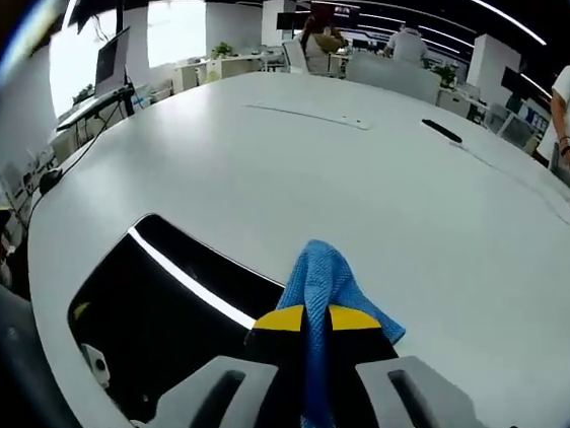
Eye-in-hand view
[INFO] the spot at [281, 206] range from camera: 8.2 inches
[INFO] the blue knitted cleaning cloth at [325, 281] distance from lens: 4.7 inches
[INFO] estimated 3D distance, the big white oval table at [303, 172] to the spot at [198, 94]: 25.0 inches
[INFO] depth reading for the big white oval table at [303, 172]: 9.8 inches
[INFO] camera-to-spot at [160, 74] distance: 135.1 inches
